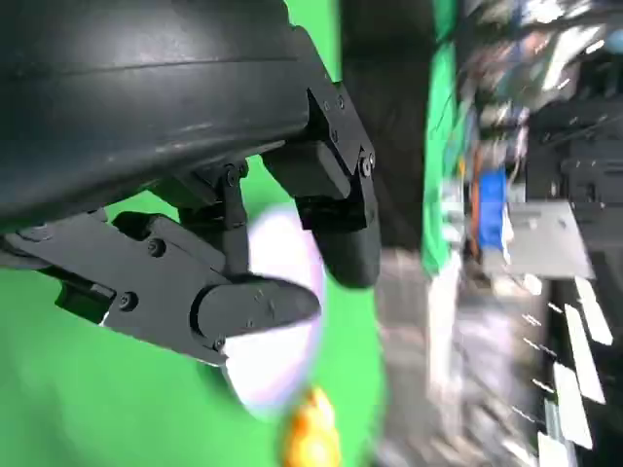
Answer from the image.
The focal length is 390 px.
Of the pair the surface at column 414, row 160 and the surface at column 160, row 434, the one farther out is the surface at column 414, row 160.
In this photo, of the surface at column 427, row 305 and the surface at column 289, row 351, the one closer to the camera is the surface at column 289, row 351.
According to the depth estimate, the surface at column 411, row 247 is 1201 millimetres from the camera.
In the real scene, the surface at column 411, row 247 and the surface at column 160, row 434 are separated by 1022 millimetres, point to point.
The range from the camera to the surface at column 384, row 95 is 964 millimetres.
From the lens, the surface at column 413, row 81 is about 913 millimetres away.
